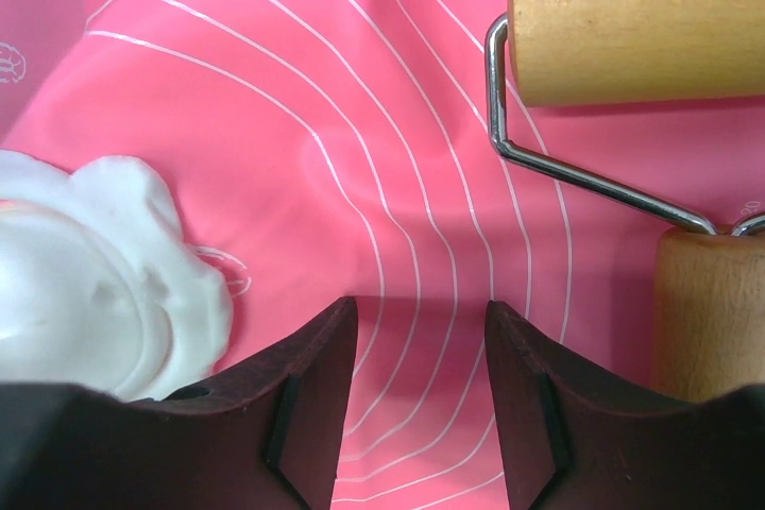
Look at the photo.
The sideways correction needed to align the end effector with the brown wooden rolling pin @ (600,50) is 1.4 inches right.
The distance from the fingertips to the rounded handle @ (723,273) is 3.3 inches.
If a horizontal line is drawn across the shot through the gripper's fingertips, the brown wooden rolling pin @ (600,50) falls above it.
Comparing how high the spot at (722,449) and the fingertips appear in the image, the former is lower.
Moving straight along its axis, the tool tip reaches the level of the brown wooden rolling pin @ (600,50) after 0.2 inches.
